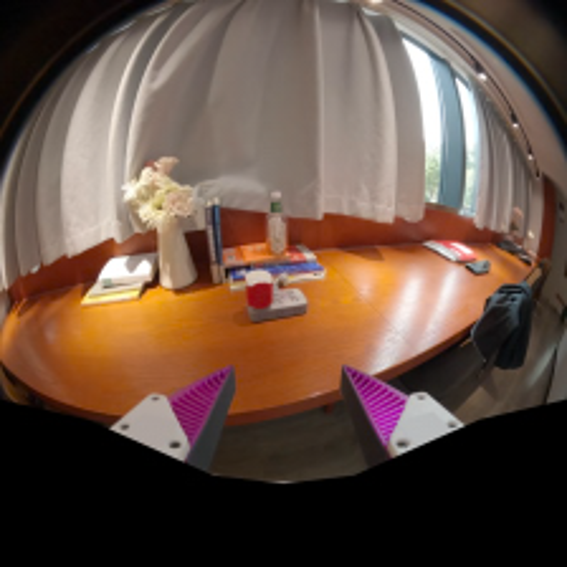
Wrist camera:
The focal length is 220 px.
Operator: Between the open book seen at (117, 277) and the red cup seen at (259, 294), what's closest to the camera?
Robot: the red cup
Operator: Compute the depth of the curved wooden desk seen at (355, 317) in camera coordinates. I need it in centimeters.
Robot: 51.6 cm
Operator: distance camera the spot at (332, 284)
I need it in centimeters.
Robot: 65.4 cm
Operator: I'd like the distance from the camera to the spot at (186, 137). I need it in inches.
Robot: 22.3 in
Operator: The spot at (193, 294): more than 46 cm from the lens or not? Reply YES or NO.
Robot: YES
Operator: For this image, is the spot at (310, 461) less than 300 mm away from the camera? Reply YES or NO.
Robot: NO
